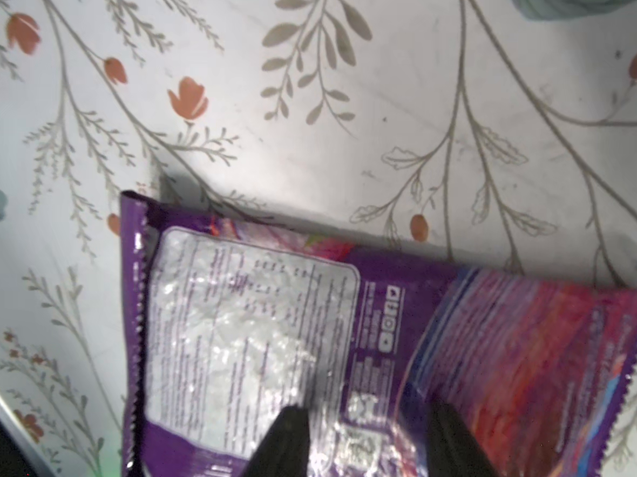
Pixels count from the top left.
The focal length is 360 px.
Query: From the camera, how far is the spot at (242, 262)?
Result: 11.1 cm
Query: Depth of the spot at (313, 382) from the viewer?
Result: 10.6 cm
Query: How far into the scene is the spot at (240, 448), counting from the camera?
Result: 11.7 cm
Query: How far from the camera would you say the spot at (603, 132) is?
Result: 9.0 cm
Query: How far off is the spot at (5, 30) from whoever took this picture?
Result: 12.6 cm
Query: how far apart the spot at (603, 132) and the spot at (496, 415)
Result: 7.9 cm
